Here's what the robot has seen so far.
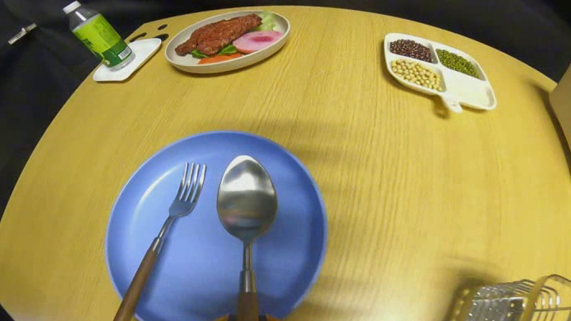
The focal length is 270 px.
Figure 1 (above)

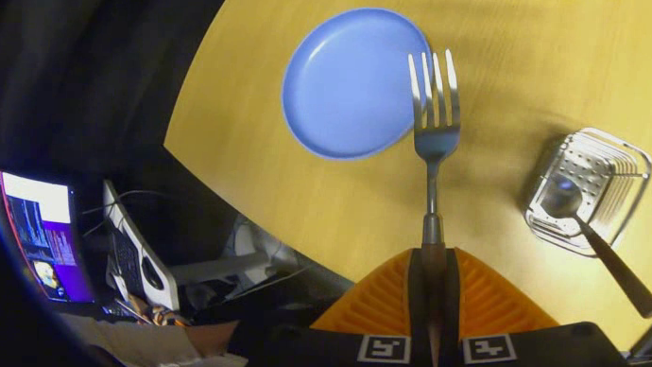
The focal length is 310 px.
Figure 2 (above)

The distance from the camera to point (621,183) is 20 cm.
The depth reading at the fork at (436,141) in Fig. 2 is 14 cm.
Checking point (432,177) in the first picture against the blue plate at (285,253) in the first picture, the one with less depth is the blue plate at (285,253) in the first picture.
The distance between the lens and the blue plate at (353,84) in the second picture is 36 cm.
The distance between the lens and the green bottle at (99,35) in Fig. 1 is 34 cm.
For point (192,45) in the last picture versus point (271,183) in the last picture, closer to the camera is point (271,183) in the last picture.
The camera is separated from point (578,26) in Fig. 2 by 21 cm.
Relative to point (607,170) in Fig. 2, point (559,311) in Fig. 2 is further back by 4 cm.
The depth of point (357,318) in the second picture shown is 9 cm.
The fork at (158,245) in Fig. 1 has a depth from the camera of 20 cm.
